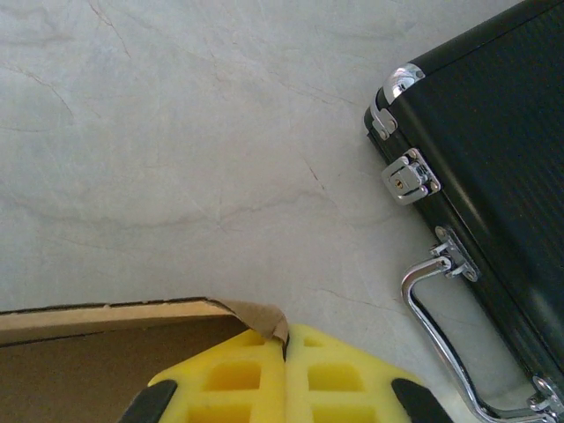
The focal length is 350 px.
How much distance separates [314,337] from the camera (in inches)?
3.21

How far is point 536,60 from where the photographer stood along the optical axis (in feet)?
0.563

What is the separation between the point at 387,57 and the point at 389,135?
3.28 inches

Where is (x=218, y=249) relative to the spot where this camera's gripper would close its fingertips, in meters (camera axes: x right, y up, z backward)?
(-0.038, 0.012, -0.121)

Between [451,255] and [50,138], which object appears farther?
[50,138]

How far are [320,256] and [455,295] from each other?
0.088m

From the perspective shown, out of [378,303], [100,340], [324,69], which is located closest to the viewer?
[100,340]

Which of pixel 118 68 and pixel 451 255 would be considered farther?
pixel 118 68

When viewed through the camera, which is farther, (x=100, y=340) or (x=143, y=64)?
(x=143, y=64)

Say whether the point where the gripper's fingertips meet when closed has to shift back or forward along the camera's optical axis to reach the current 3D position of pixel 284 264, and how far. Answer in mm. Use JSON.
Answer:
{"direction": "forward", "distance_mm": 121}

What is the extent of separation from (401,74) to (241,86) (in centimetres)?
10.7

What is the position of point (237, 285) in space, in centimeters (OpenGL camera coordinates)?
(-2.4, -4.4, -21.0)

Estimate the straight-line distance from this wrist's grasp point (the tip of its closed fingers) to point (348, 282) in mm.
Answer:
129

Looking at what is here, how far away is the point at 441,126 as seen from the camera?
0.548 feet

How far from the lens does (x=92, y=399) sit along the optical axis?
0.191 metres

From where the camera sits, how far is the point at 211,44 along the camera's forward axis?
23.9cm

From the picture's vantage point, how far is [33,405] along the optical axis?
7.48 inches

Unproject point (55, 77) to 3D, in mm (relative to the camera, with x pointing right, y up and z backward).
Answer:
(-147, 90, -227)

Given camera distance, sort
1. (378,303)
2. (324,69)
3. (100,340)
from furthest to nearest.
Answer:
1. (324,69)
2. (378,303)
3. (100,340)

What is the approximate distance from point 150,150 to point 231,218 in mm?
69

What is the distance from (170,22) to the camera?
24.0 cm

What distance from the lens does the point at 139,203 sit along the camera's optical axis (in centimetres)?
21.5

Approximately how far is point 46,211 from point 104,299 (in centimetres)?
6.5

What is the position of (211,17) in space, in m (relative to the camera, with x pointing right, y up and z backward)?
(-0.047, 0.138, -0.243)

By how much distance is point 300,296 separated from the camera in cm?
21.1

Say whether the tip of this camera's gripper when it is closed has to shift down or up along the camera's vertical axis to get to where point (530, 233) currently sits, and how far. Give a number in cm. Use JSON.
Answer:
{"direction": "up", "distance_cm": 2.5}

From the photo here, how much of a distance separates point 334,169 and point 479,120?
0.088 metres
